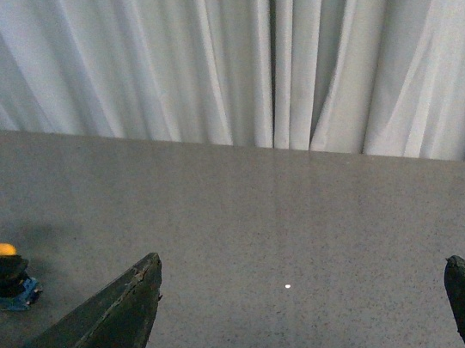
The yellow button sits 38.6 cm from the gripper's fingertips.
